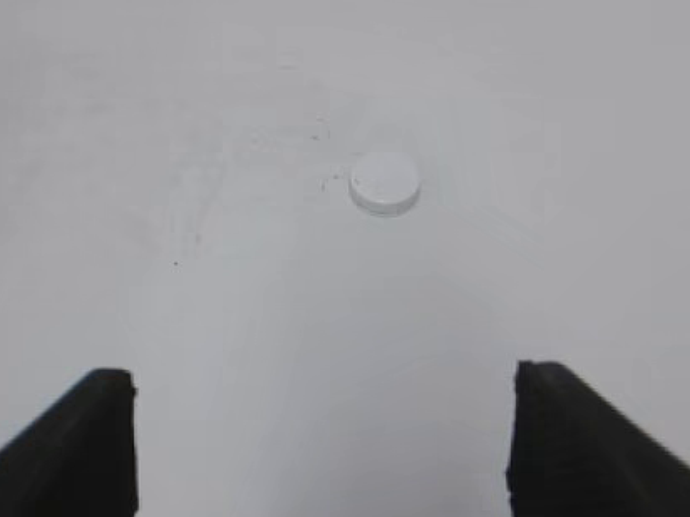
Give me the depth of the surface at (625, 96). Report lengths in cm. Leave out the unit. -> 50.3
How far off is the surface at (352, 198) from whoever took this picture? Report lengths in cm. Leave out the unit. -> 44.8
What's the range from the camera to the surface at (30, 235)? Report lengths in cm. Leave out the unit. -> 42.5
